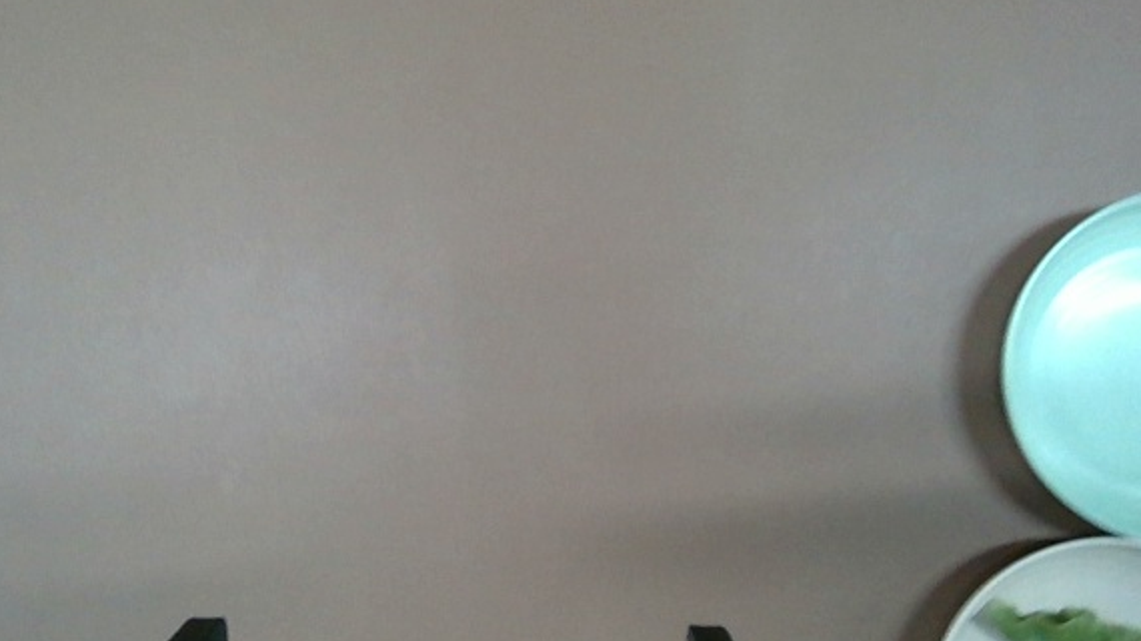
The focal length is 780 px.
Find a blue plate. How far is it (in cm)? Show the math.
Location: (1071, 349)
Opposite edges: (1070, 233), (1070, 505)
Apparent size = 505 − 233 = 272 px
Physical size ≈ 15.2 cm
Distance = focal length × physical size ÷ apparent size = 780 × 15.2 ÷ 272 = 43.6 cm
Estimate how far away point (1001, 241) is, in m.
0.45
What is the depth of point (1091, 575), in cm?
44.1
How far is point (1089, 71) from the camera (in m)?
0.45
